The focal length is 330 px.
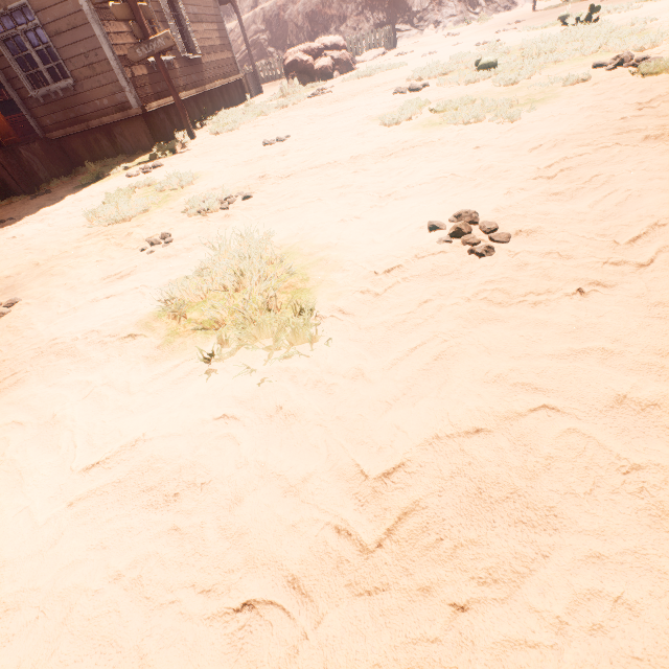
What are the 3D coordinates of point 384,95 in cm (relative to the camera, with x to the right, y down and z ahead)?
(119, -573, 802)

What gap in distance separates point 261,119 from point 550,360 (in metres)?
9.69

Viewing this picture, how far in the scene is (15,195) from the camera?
29.2ft

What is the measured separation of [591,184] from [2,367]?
4.67 metres

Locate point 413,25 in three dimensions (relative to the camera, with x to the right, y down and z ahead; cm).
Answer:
(448, -1752, 1897)

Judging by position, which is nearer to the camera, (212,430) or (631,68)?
(212,430)

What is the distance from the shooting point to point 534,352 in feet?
5.00

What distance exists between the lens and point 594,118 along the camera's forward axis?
143 inches

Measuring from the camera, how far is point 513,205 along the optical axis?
8.52 feet

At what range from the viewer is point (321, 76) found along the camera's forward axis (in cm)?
1351

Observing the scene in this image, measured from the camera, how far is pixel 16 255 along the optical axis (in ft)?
15.3

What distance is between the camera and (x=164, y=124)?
9.66m

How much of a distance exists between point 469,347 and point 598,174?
7.23ft

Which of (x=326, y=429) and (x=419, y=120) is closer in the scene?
(x=326, y=429)

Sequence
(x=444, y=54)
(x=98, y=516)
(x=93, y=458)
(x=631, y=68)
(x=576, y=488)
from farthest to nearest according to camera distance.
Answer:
(x=444, y=54) > (x=631, y=68) > (x=93, y=458) > (x=98, y=516) > (x=576, y=488)

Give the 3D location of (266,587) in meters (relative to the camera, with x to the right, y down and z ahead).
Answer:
(-0.22, 0.82, 1.08)

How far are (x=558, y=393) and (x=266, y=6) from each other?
30347mm

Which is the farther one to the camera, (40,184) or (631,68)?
(40,184)

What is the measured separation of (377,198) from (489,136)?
183 centimetres

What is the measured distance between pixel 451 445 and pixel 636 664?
26.3 inches

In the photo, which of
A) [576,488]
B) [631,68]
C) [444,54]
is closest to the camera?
[576,488]

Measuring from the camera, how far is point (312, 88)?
12.3 metres

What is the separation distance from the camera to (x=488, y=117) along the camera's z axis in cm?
462
